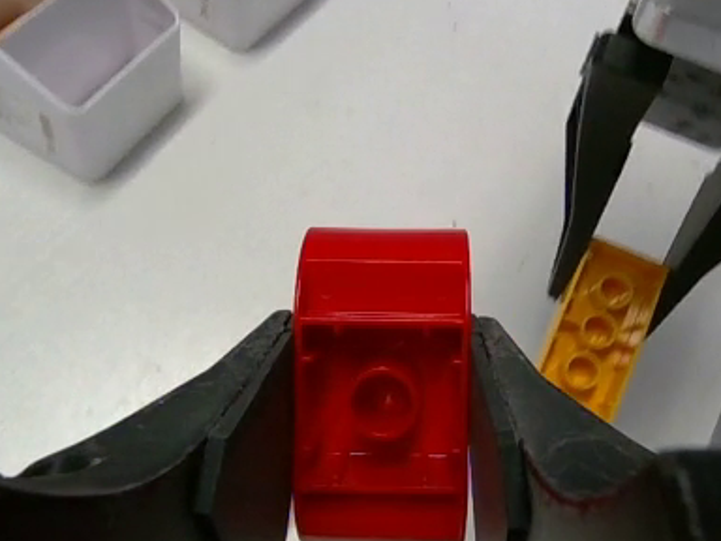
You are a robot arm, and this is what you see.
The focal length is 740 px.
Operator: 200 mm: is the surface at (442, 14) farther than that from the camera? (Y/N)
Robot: Y.
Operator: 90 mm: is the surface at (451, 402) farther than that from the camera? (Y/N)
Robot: Y.
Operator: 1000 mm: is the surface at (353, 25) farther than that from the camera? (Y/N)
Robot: N.
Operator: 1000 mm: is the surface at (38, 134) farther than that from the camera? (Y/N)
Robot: N.
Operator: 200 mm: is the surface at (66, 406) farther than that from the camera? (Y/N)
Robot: Y.
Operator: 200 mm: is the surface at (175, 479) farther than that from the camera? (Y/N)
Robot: N.
